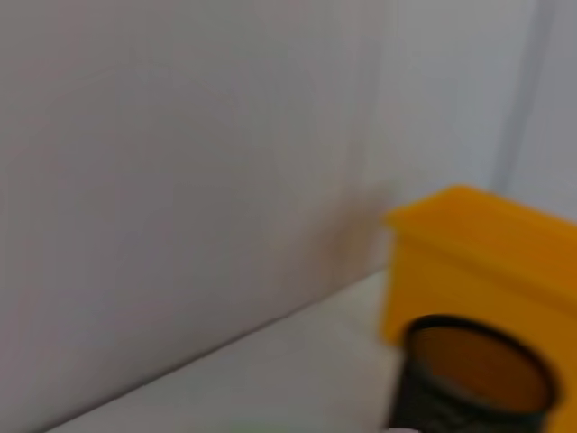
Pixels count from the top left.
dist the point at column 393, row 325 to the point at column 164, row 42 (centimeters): 28.2
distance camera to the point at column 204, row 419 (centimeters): 35.5
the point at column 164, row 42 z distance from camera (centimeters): 30.3
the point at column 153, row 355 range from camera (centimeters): 38.8
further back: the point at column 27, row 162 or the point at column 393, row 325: point at column 393, row 325
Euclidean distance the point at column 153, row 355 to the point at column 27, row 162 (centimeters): 17.3
